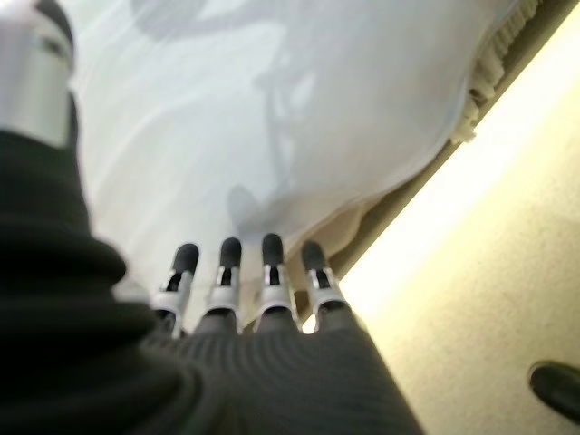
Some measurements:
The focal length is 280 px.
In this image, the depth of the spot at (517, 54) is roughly 317 millimeters.
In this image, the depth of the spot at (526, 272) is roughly 400 millimeters.
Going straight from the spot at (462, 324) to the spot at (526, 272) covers 112 millimeters.
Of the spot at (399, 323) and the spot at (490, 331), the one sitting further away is the spot at (399, 323).
